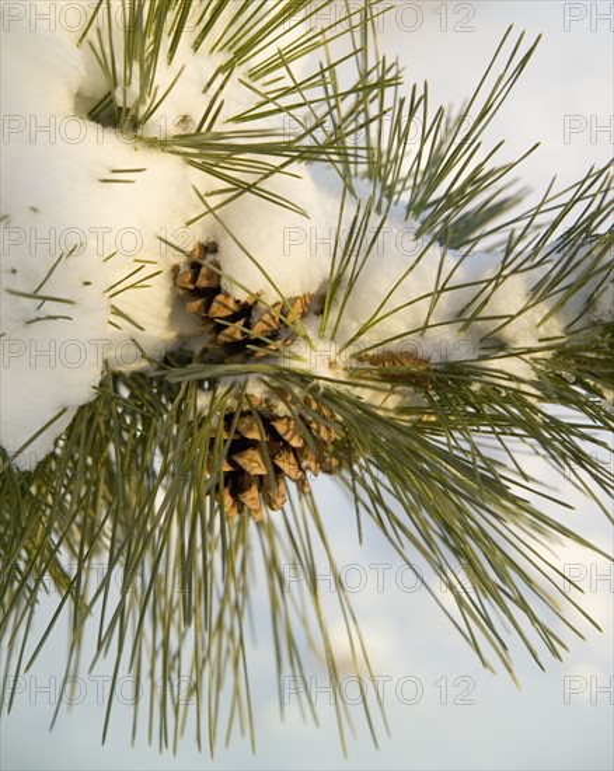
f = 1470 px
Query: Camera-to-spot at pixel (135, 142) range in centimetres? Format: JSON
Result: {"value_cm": 54.6}
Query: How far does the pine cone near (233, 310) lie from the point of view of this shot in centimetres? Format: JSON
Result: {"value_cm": 57.0}
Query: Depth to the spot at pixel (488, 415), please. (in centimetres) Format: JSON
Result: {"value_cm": 56.8}
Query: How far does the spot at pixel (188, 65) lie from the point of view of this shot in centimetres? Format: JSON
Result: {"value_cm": 55.7}
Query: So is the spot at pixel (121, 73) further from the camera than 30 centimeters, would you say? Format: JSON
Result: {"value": true}
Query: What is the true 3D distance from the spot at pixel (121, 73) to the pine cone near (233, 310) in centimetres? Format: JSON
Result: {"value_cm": 9.8}
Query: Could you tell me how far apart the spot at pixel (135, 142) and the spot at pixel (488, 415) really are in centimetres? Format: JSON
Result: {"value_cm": 16.9}
